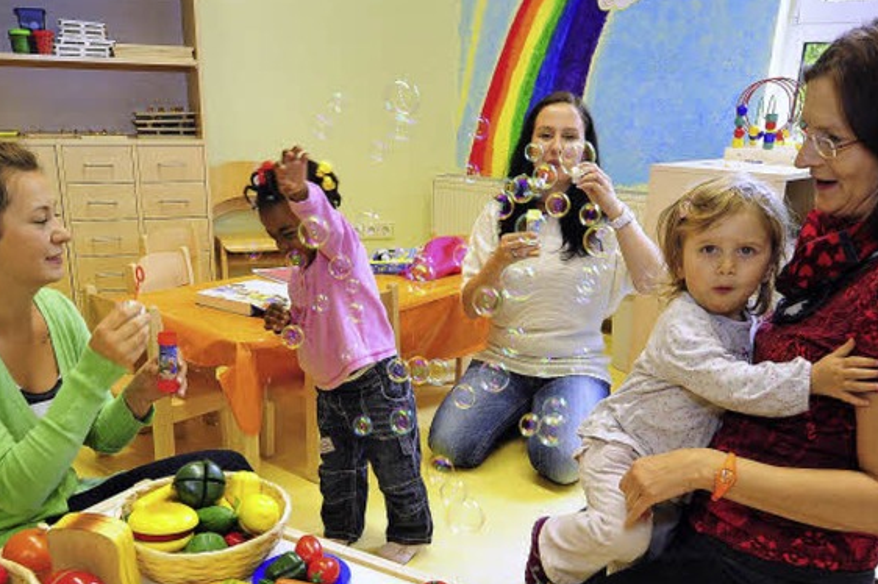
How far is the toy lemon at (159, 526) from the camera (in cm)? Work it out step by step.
Endpoints: (127, 520), (199, 520)
Physical span ≈ 9.7 cm
Span in pixels = 199 - 127 = 72 px
Focal length ≈ 770 px
Depth = focal length · physical span / span in pixels = 770 · 9.7 / 72 = 103.7 cm
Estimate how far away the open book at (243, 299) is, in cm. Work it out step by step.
Endpoints: (197, 297), (288, 297)
Physical span ≈ 30.2 cm
Span in pixels = 288 - 197 = 91 px
Depth = focal length · physical span / span in pixels = 770 · 30.2 / 91 = 255.5 cm
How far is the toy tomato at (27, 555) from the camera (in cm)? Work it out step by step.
Endpoints: (5, 542), (52, 571)
Physical span ≈ 7.2 cm
Span in pixels = √((52 - 5)² + (571 - 542)²) = 55 px
Depth = focal length · physical span / span in pixels = 770 · 7.2 / 55 = 100.8 cm
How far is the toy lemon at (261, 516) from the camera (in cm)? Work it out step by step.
Endpoints: (236, 513), (281, 513)
Physical span ≈ 6.3 cm
Span in pixels = 281 - 236 = 45 px
Depth = focal length · physical span / span in pixels = 770 · 6.3 / 45 = 107.8 cm
